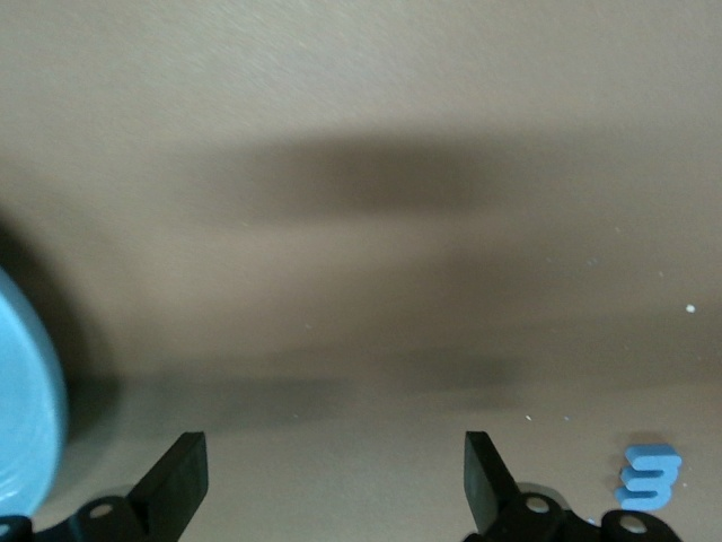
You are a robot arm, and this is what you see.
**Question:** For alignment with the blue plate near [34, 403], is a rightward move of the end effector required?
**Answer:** Nope

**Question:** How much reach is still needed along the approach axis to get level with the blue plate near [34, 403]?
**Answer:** 21 millimetres

